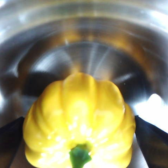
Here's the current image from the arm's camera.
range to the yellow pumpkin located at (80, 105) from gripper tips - 4 cm
